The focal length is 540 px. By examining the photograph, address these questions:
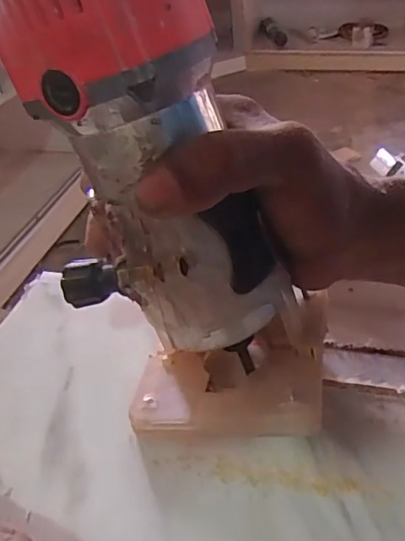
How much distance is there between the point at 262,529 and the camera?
0.231 meters

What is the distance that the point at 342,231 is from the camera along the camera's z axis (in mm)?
232

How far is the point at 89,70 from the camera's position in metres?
0.180

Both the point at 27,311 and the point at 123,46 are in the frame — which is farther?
the point at 27,311

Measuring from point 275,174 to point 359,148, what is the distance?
2.330 meters

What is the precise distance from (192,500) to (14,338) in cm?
15.1

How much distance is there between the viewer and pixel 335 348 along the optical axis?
0.971 feet

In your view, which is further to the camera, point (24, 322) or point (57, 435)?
point (24, 322)

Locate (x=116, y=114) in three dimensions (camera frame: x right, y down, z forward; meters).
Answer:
(-0.031, -0.056, 0.192)

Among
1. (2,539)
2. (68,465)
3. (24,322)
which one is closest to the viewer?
(2,539)

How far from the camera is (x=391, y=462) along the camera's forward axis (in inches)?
9.60

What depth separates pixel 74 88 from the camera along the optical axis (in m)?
0.185

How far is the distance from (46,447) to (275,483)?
107 mm

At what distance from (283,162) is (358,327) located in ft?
0.462

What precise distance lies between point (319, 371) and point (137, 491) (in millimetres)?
95

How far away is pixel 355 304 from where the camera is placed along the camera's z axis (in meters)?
0.323

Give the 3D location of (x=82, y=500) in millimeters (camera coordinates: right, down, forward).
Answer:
(-51, 97, 248)

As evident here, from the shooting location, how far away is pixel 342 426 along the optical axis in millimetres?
260

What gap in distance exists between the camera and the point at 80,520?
243 mm

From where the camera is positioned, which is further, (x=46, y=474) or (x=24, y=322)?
(x=24, y=322)

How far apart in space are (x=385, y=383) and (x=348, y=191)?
4.20 inches

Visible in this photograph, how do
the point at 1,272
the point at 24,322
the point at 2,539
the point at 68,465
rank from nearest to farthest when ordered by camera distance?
1. the point at 2,539
2. the point at 68,465
3. the point at 24,322
4. the point at 1,272

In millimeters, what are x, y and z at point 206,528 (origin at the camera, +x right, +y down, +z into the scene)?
(2, 103, 233)
